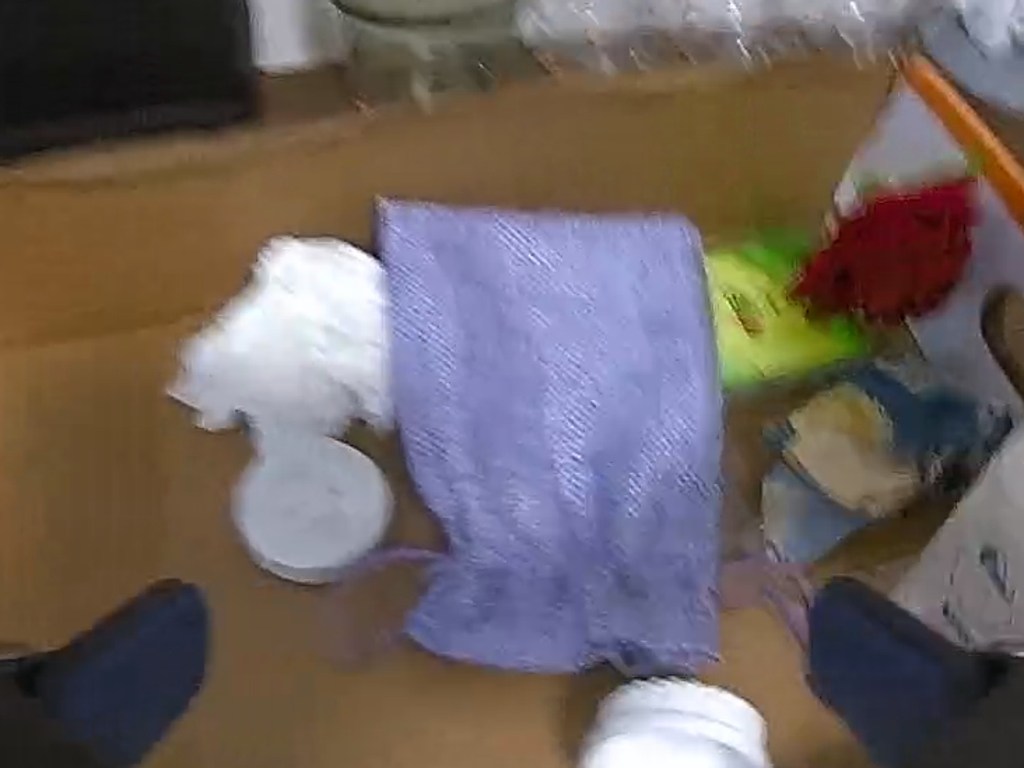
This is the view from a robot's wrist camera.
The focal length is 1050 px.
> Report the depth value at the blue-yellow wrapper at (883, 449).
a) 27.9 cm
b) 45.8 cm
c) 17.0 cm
a) 27.9 cm
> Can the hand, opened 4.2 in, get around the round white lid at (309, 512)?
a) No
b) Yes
b) Yes
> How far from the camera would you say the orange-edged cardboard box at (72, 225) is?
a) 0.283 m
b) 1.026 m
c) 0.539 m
a) 0.283 m
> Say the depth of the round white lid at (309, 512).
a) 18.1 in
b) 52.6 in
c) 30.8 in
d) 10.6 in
d) 10.6 in
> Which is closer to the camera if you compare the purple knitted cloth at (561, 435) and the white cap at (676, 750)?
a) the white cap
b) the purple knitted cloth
a) the white cap
